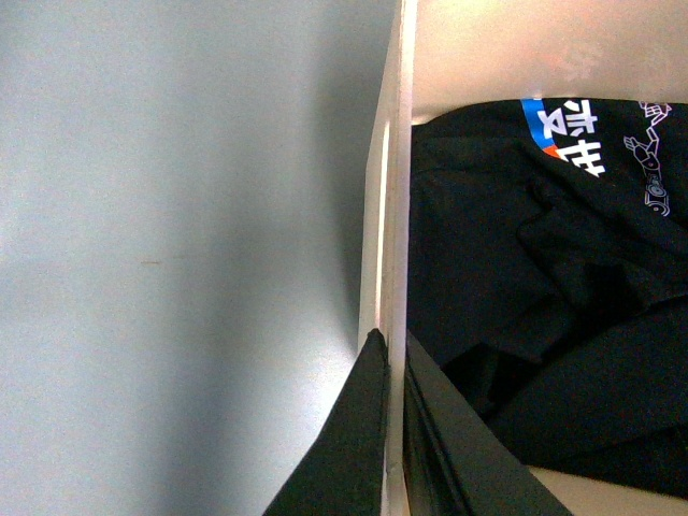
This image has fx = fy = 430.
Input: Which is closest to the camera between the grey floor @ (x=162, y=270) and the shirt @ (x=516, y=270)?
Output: The shirt, it seems.
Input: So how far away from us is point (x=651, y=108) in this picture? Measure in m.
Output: Close to 0.278m.
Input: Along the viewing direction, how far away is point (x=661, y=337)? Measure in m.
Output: 0.260m from the camera.
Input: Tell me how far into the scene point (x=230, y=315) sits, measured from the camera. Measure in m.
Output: 0.353m.
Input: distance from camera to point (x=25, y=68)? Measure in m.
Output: Point (x=25, y=68) sits about 0.368m away.
